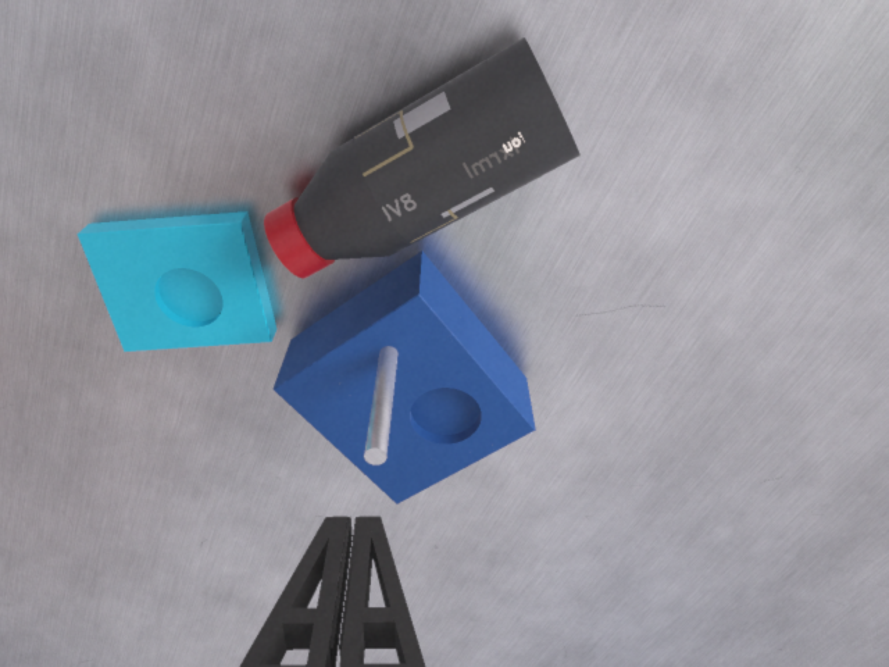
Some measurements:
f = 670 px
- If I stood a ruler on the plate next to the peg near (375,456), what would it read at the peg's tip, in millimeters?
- Around 63 millimetres
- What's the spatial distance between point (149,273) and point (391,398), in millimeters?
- Around 127 millimetres
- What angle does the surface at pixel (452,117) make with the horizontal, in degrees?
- Around 43 degrees
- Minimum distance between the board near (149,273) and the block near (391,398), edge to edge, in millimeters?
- Around 8 millimetres
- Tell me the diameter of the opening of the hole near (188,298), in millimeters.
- Around 30 millimetres
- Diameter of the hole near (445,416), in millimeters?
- Around 32 millimetres
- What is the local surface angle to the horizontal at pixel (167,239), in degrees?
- Around 0 degrees
